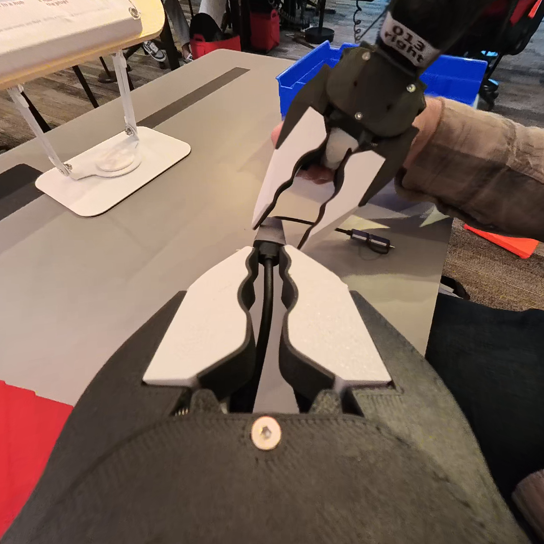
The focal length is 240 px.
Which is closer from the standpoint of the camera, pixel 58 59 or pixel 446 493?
pixel 446 493

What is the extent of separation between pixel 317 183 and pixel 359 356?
23.6 cm

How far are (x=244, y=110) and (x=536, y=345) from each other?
0.63 m

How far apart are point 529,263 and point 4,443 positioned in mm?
1716

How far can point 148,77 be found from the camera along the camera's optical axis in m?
2.38

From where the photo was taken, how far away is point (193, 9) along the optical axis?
3.38 m

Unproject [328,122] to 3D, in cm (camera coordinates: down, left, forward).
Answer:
(-11.8, -4.5, 18.7)

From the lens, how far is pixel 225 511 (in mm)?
40

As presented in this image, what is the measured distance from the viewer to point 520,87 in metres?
2.24

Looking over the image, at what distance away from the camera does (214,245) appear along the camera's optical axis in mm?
317

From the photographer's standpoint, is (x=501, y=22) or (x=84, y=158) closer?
(x=84, y=158)

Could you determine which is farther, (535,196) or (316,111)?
(535,196)

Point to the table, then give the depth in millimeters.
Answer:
(113, 280), 287 millimeters

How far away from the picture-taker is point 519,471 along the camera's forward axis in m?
0.23

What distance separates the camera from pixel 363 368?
66 millimetres

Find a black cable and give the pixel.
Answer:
[266, 294]

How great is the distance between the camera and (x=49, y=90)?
2252mm

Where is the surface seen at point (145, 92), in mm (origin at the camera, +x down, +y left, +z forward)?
(-449, 316, 582)

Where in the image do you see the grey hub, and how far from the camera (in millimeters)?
[271, 231], 167 millimeters

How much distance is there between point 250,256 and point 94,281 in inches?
10.58
